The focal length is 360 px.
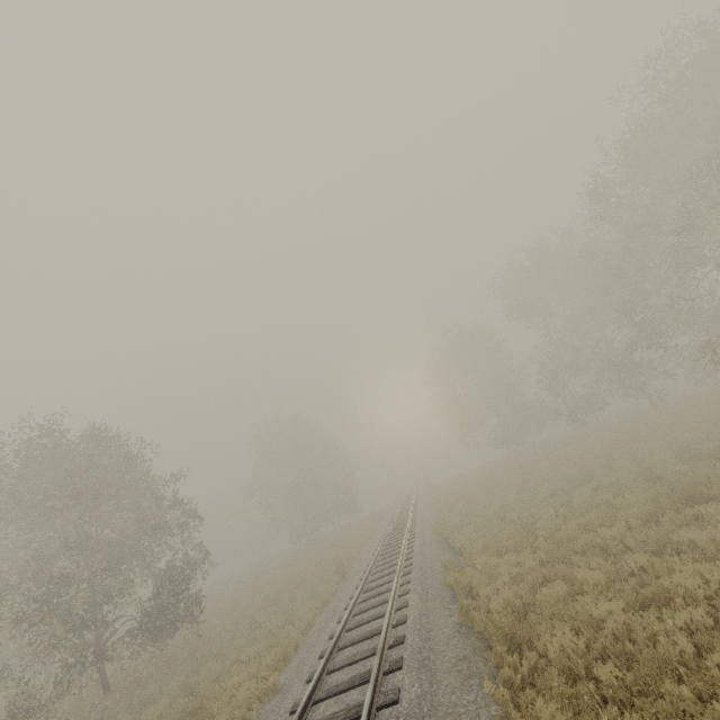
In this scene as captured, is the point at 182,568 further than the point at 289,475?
No

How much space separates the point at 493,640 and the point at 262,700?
18.7ft

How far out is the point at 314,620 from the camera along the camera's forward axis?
13812 millimetres

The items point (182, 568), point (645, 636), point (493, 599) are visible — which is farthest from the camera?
point (182, 568)

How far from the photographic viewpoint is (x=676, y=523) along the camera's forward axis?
912 centimetres

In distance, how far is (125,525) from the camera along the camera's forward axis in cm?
1800

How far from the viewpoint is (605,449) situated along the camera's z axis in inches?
856

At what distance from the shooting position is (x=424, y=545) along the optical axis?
1745 centimetres

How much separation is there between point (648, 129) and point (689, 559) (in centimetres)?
2174

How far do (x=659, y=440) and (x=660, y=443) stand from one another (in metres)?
0.96

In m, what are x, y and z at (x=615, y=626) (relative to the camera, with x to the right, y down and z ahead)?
(4.41, 4.59, 6.21)

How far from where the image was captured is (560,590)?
26.7 feet

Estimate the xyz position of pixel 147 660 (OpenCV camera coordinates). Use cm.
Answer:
(-1027, 1458, 1744)

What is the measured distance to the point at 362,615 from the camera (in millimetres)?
11148

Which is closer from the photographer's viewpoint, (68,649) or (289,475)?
(68,649)

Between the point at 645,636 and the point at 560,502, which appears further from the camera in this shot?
the point at 560,502

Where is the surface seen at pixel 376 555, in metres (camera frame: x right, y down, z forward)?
(0.82, 9.82, 18.11)

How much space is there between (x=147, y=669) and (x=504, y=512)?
1825 centimetres

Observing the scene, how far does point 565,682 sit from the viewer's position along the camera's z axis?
19.0ft

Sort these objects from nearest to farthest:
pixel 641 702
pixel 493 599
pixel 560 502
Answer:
pixel 641 702 → pixel 493 599 → pixel 560 502

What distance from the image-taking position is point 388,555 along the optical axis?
1778cm
